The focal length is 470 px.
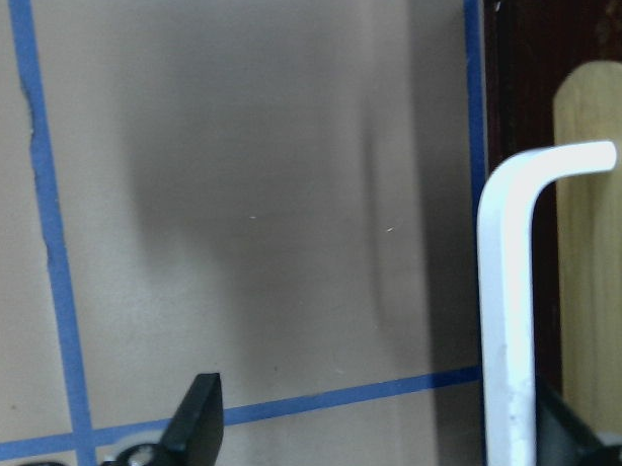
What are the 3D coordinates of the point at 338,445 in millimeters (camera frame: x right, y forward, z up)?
(18, 299, -134)

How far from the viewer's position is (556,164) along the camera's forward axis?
5.63 inches

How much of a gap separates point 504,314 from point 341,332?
0.165 m

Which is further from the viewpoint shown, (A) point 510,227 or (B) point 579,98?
(B) point 579,98

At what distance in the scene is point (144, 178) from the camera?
0.257 m

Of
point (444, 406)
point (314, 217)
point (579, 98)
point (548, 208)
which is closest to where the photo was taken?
point (579, 98)

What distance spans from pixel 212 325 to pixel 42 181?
0.385ft

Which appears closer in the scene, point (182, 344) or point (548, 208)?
point (548, 208)

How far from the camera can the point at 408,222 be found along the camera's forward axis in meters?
0.290

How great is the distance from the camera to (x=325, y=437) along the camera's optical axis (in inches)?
11.67

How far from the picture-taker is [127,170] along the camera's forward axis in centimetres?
25.4

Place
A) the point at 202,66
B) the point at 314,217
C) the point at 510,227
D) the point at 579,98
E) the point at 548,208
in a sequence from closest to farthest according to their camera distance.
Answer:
the point at 510,227 → the point at 579,98 → the point at 548,208 → the point at 202,66 → the point at 314,217

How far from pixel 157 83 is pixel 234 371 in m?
0.167

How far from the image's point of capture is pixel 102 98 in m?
0.247

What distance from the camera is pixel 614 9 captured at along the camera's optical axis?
19.8 cm

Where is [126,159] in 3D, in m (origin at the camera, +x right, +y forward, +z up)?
(-0.098, 0.253, 0.039)

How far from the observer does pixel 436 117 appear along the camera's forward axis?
0.285 m

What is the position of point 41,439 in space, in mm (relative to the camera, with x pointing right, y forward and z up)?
(-148, 262, -113)

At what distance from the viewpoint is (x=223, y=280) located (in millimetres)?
273

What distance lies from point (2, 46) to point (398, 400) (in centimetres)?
29.6

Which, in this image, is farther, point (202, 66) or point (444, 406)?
point (444, 406)

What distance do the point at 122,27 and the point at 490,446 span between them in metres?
0.249

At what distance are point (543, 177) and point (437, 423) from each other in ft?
0.734
